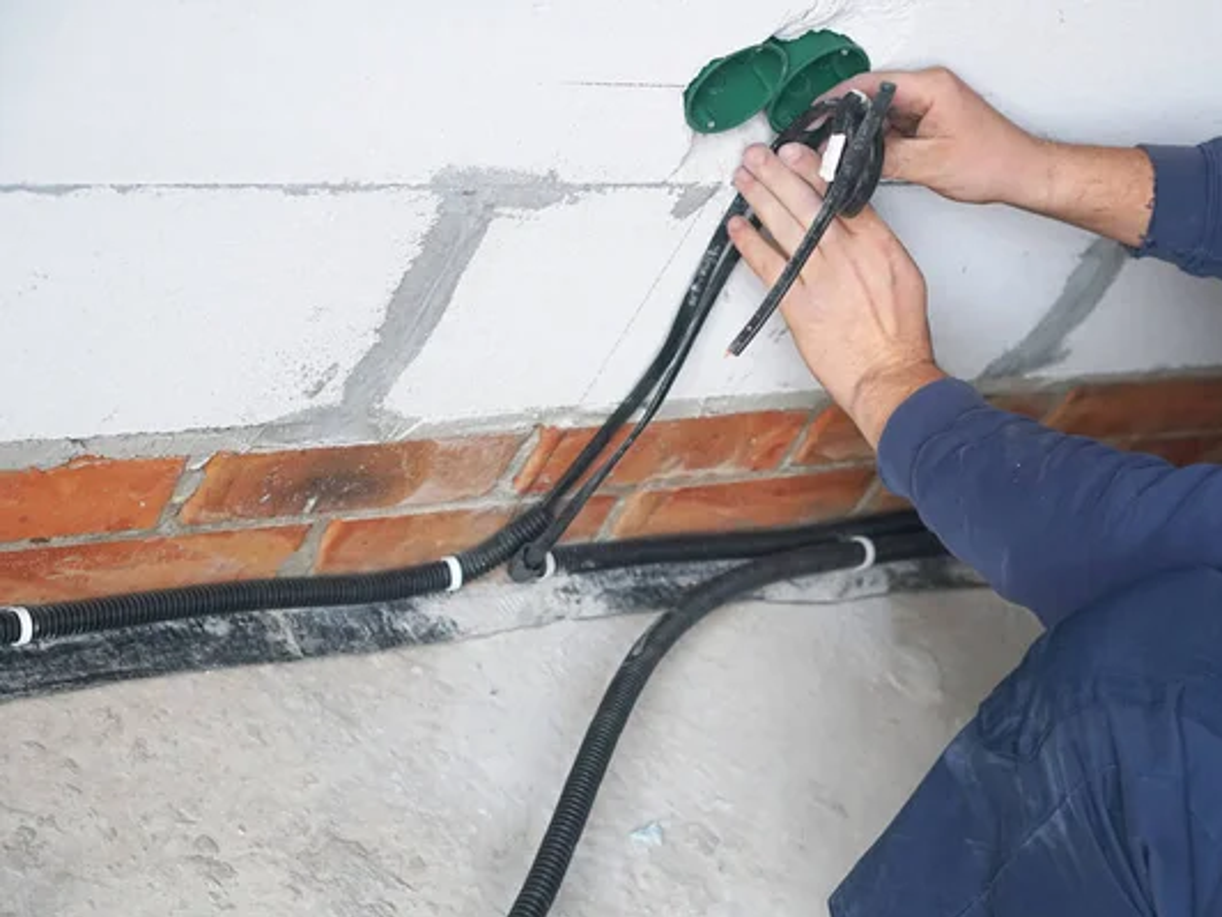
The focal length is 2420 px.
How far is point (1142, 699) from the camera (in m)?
1.594
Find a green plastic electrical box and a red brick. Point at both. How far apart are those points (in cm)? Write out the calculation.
Green plastic electrical box: pixel (770, 81), depth: about 171.1 cm
Red brick: pixel (347, 479), depth: about 184.6 cm
Offset in the image plane: about 42.5 cm
Depth offset = 184.6 - 171.1 = 13.5 cm
Distance = sqrt(offset in the image plane^2 + depth offset^2) = sqrt(42.5^2 + 13.5^2) = 44.6 cm
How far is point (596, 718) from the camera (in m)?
1.912
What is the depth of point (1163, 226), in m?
1.864
